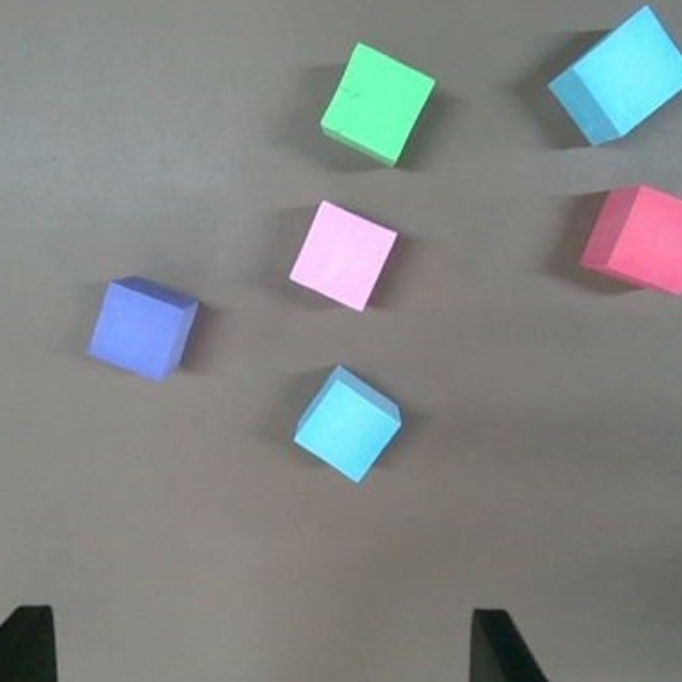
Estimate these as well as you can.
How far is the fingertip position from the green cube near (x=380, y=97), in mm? approx 420 millimetres
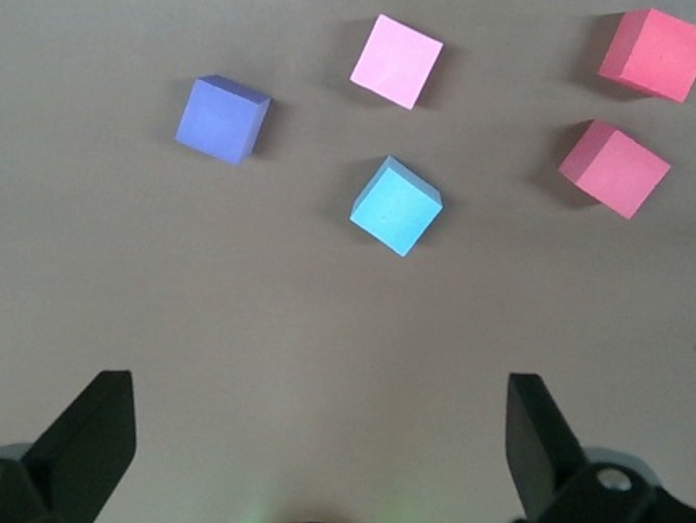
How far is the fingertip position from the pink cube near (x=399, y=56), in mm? approx 410 millimetres
